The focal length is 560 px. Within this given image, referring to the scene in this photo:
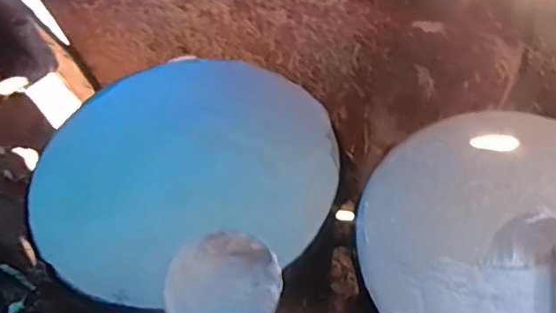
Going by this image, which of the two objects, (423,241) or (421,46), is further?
(421,46)

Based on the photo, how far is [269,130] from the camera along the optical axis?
0.745 meters

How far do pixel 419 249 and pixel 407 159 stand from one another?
0.420 ft

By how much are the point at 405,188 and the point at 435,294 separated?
0.462 ft

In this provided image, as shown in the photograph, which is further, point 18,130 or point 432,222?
point 18,130

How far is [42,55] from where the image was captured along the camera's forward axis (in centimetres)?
88.9

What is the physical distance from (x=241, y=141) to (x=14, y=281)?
1.087ft

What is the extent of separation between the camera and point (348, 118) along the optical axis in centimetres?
114.1

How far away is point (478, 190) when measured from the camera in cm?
65.6

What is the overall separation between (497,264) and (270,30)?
0.579 metres

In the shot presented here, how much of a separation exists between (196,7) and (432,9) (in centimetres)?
40.2

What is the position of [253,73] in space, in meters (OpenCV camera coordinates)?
(-0.030, -0.117, 0.806)

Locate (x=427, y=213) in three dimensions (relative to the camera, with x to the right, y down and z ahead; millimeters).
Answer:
(181, 69, 649)

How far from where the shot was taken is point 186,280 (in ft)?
1.659

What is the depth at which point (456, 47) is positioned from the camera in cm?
93.4

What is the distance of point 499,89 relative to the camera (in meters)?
0.970

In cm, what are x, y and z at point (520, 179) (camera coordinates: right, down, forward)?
(30.0, 2.9, 65.4)

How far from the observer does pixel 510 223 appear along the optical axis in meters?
0.618

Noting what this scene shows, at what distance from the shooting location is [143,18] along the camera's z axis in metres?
1.052

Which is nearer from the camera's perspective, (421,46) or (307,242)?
(307,242)

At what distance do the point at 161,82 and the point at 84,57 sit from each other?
0.432 m
